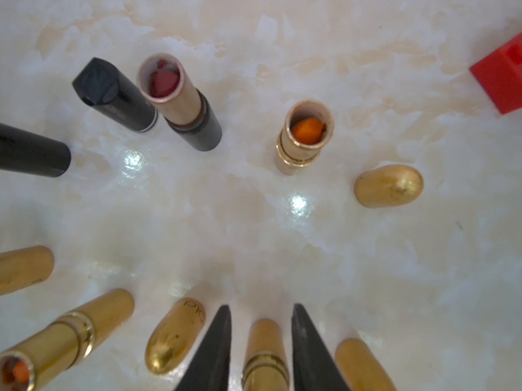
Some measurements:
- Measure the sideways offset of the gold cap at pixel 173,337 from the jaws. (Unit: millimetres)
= left 37
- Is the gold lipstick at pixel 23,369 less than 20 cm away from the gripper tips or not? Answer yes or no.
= yes
